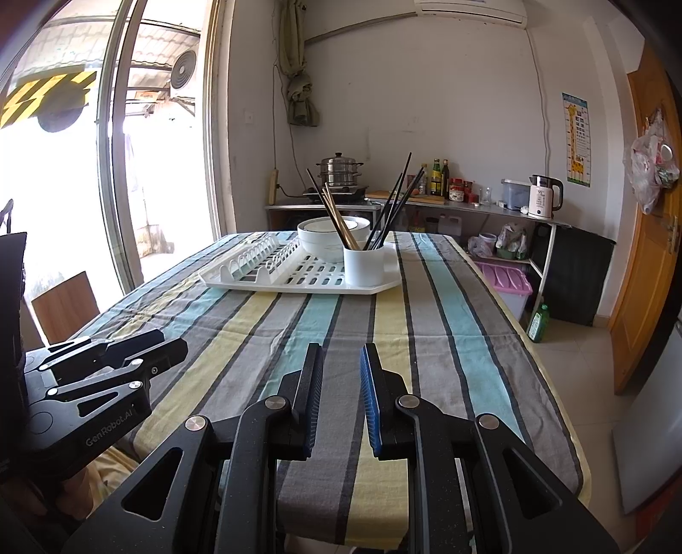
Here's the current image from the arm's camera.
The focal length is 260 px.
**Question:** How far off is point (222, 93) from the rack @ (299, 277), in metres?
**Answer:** 1.341 m

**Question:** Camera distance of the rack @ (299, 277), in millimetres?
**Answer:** 483 mm

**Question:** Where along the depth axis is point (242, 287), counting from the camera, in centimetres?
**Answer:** 43.2 cm

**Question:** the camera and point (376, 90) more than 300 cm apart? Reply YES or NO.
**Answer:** NO

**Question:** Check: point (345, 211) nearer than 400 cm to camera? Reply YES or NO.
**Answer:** YES

